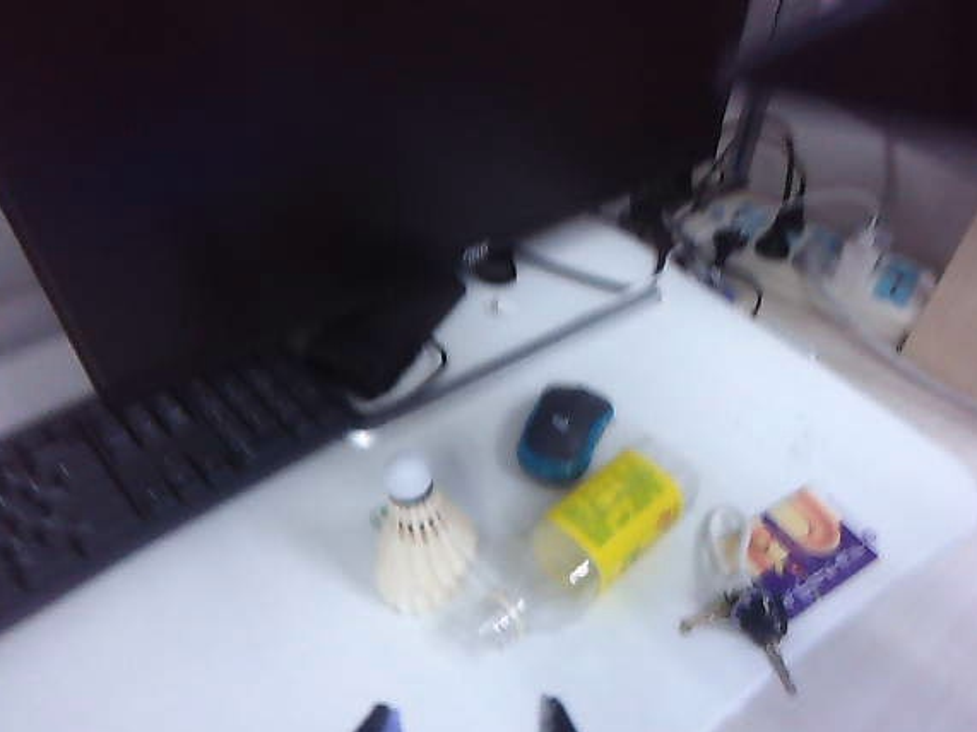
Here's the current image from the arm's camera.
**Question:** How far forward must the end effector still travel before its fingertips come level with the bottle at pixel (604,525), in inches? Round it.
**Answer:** 13

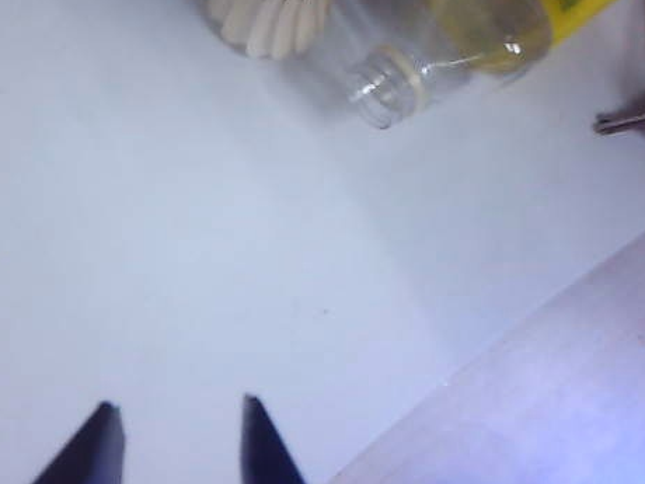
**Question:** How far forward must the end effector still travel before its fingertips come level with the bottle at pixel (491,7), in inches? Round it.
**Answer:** 7

